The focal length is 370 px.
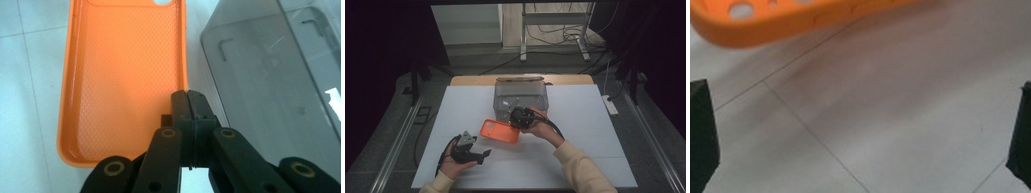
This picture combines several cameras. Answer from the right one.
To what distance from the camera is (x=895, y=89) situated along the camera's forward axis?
0.163 meters

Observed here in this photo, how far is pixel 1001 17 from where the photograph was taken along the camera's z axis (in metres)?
0.197

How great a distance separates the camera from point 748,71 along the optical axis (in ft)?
0.519

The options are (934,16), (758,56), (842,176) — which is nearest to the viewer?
(842,176)

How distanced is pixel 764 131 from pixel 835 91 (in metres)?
0.035

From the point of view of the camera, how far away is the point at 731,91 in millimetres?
151

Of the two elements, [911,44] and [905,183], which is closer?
[905,183]

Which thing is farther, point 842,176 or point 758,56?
point 758,56

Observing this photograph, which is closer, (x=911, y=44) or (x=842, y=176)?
(x=842, y=176)

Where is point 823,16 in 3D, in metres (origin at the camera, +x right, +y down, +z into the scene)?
(-0.012, -0.025, 0.115)

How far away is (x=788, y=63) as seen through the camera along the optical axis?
164 millimetres

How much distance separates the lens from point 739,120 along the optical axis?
145 millimetres

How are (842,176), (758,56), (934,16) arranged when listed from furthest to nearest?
(934,16), (758,56), (842,176)

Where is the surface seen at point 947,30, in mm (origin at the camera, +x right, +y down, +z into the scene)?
(43, -32, 187)

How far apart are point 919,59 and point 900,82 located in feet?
0.056

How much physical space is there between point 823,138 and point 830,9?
0.174 feet

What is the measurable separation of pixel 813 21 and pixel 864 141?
0.054m

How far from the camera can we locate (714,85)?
152 millimetres

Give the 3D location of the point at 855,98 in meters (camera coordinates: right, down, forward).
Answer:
(-0.002, 0.001, 0.158)

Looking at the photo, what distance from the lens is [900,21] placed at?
187 mm

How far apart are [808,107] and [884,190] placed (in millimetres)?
46

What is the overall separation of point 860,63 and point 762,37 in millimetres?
64

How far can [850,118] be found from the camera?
152mm
